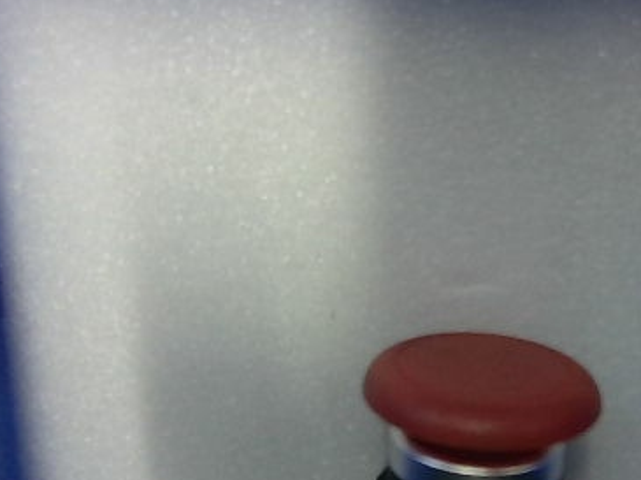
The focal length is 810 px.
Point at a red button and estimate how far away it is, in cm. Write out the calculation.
Location: (475, 396)
Endpoints: (365, 393), (599, 402)
Size in pixels = √((599 - 365)² + (402 - 393)²) = 234 px
Physical size ≈ 3.7 cm
Distance from the camera = focal length × physical size / size in pixels = 810 × 3.7 / 234 = 12.8 cm
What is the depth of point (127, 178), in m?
0.145
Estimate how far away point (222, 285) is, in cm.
15.0
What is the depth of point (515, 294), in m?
0.151
